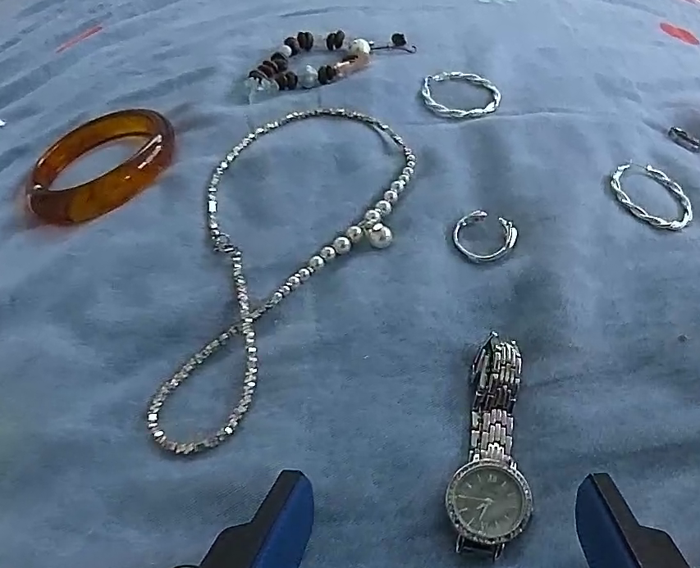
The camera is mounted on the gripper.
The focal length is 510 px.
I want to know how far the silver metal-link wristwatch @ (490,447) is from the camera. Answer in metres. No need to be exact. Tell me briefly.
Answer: Around 0.13 metres.
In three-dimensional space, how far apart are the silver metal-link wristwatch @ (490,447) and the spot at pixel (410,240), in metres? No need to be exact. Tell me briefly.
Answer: Just about 0.08 metres.
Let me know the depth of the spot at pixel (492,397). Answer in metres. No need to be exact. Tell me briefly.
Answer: Roughly 0.14 metres.
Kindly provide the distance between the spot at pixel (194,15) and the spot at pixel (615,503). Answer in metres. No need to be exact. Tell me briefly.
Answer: Roughly 0.40 metres.
